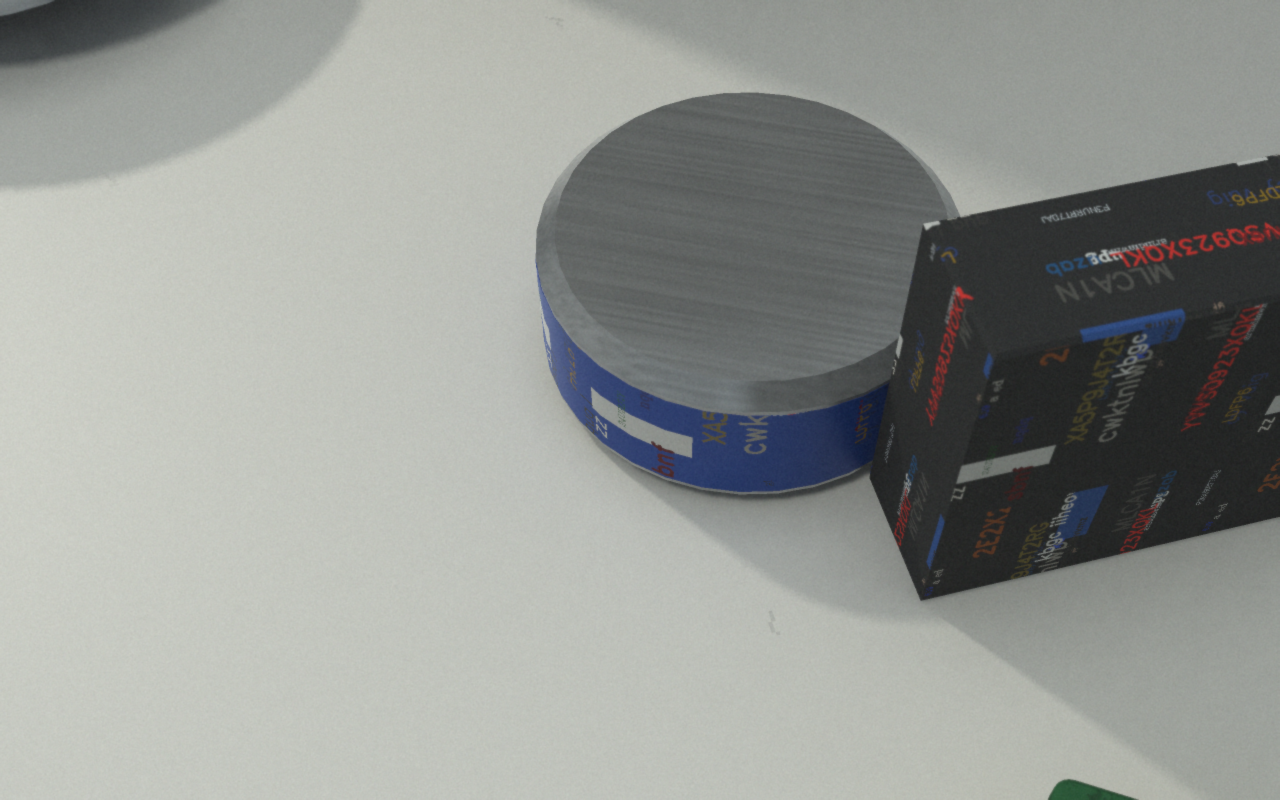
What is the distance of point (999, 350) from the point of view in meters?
0.204

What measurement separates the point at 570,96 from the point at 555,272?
95 millimetres

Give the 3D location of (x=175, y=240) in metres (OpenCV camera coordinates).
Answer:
(-0.106, -0.037, 0.321)

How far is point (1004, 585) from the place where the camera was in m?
0.265

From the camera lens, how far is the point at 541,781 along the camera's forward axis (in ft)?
0.798

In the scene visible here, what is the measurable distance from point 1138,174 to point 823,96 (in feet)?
0.253

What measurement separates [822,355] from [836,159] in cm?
5.1

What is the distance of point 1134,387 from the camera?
8.66 inches

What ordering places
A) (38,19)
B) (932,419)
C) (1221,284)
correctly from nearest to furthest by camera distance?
(1221,284) < (932,419) < (38,19)

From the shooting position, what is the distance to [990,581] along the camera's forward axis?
26.3 centimetres

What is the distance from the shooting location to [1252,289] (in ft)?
0.691

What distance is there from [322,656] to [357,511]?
0.103 ft

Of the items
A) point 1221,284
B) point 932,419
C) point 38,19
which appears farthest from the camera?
point 38,19

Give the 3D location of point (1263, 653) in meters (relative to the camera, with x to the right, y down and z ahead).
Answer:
(0.114, 0.046, 0.256)

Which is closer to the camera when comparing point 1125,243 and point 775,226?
point 1125,243

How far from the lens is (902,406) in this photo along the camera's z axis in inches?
9.81

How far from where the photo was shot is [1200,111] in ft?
1.122

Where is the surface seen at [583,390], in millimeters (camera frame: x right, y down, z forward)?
(-11, -2, 272)

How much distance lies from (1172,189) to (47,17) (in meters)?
0.290

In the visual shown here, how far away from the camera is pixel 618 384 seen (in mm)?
259

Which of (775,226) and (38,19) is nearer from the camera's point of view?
(775,226)

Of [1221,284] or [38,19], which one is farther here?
[38,19]
